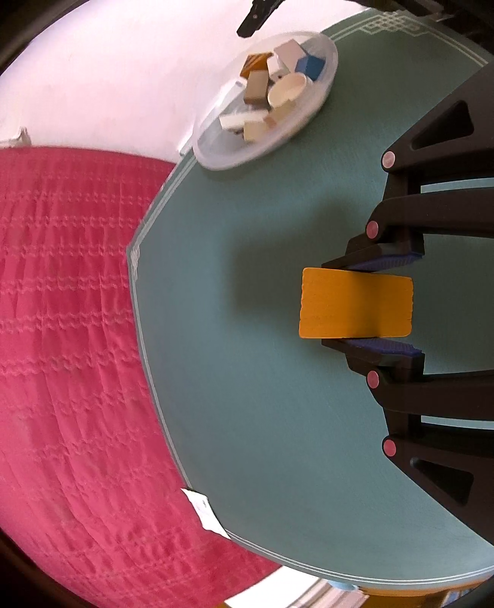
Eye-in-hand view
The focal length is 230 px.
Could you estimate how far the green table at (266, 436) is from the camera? approximately 0.235 m
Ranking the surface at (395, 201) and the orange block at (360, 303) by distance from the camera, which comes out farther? the orange block at (360, 303)
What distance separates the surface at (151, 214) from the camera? approximately 0.428 m
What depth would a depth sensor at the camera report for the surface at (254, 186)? approximately 0.232 m
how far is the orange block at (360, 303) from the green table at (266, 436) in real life approximately 0.209 m
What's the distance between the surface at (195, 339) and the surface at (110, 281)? approximately 0.403 m
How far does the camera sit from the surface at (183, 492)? approximately 0.427 m
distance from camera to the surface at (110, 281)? approximately 0.528 m
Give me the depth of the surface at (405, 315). approximately 0.101 m
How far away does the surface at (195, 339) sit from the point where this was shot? approximately 0.316 m
